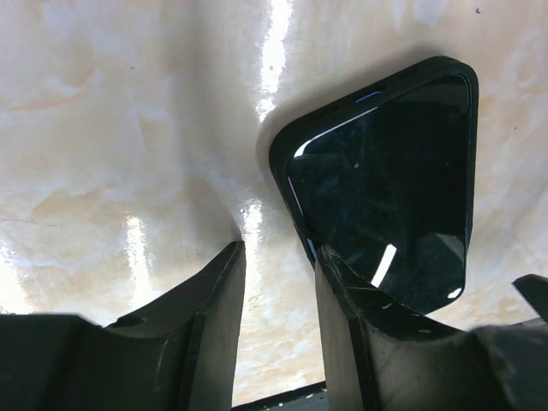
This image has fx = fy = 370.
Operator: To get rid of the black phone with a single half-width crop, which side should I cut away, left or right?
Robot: Right
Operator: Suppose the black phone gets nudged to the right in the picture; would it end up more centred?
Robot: No
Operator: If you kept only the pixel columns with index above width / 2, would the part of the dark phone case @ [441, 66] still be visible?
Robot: Yes
